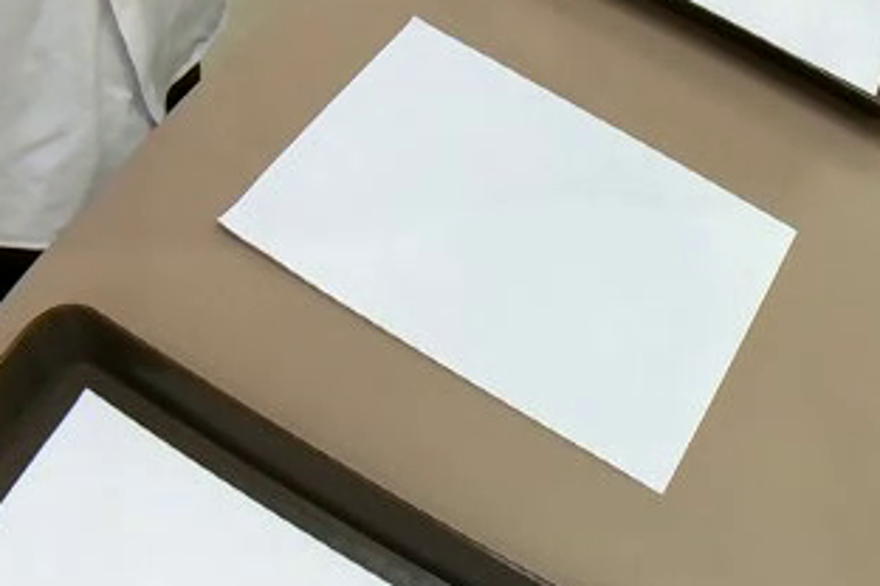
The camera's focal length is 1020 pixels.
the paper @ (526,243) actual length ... 293 mm
